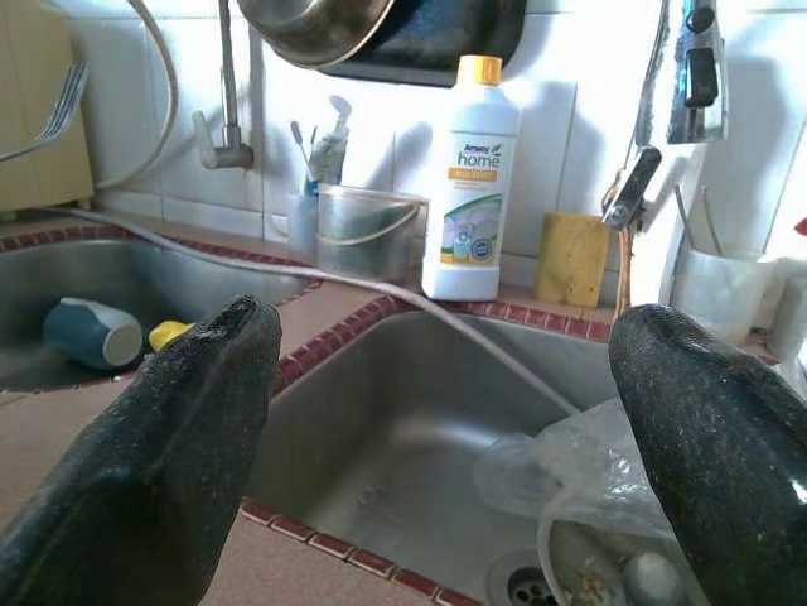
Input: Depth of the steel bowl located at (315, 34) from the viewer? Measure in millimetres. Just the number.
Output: 517
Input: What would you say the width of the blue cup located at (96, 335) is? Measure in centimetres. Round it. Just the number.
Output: 8
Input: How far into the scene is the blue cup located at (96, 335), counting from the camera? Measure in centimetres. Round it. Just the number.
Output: 61
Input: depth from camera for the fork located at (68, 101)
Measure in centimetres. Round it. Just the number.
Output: 70
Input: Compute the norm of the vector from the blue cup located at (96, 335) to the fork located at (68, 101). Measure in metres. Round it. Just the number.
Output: 0.34
